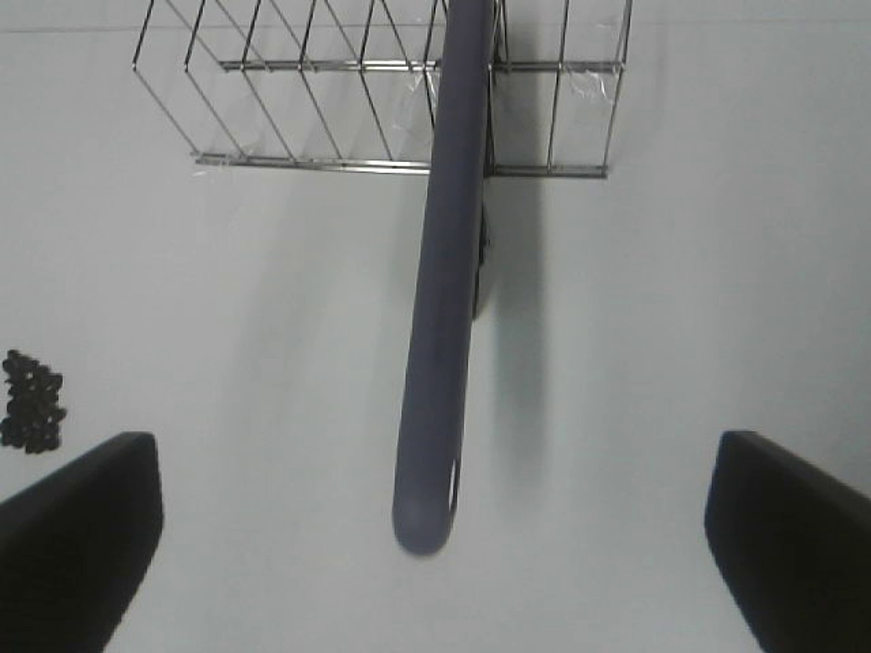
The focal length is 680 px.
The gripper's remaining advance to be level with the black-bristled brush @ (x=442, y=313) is 16.8 cm.
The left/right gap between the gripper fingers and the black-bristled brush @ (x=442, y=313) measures 0.6 cm to the right.
